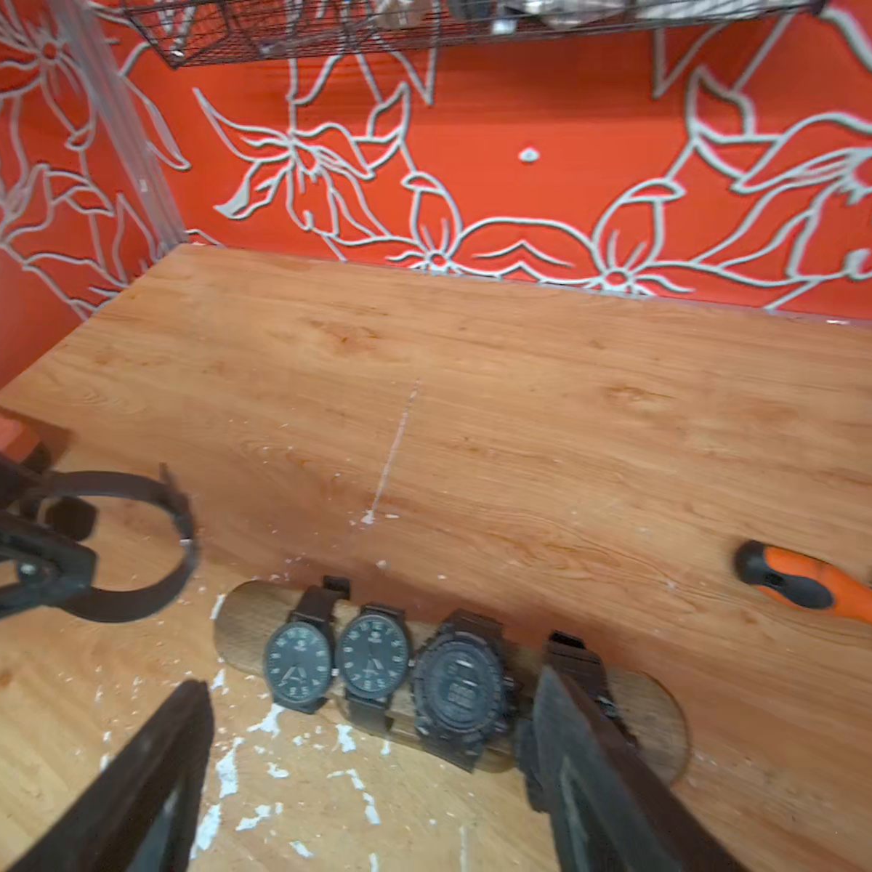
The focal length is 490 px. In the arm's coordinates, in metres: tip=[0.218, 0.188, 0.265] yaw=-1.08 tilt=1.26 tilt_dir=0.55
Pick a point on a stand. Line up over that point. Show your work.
Stand: at (239, 631)
Where the gripper would land: (452, 865)
Gap right in the picture ≈ -0.114 m
Gap up in the picture ≈ 0.095 m
Picture right, in the arm's axes = (cos(yaw), sin(yaw)) = (cos(-1.08), sin(-1.08)) = (0.471, -0.882)
Picture up, in the arm's axes = (-sin(yaw), cos(yaw)) = (0.882, 0.471)
Move = gap right × picture right + gap up × picture up = -0.114 × (0.471, -0.882) + 0.095 × (0.882, 0.471) = (0.030, 0.145) m
Goal = tip + move = (0.218, 0.188) + (0.030, 0.145) = (0.248, 0.333) m
Length of the move = √(0.030² + 0.145²) = 0.148 m
Already lined up (within 0.02 m)? 0.148 ≥ 0.02, so no
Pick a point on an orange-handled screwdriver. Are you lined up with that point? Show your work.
Orange-handled screwdriver: at (849, 601)
Where the gripper would land: (452, 865)
Gap right in the picture ≈ 0.259 m
Gap up in the picture ≈ 0.114 m
Picture right, in the arm's axes = (cos(yaw), sin(yaw)) = (cos(-1.08), sin(-1.08)) = (0.471, -0.882)
Picture up, in the arm's axes = (-sin(yaw), cos(yaw)) = (0.882, 0.471)
Move = gap right × picture right + gap up × picture up = 0.259 × (0.471, -0.882) + 0.114 × (0.882, 0.471) = (0.223, -0.175) m
Goal = tip + move = (0.218, 0.188) + (0.223, -0.175) = (0.441, 0.013) m
Length of the move = √(0.223² + (-0.175)²) = 0.283 m
Lined up (within 0.02 m)? 0.283 ≥ 0.02, so no
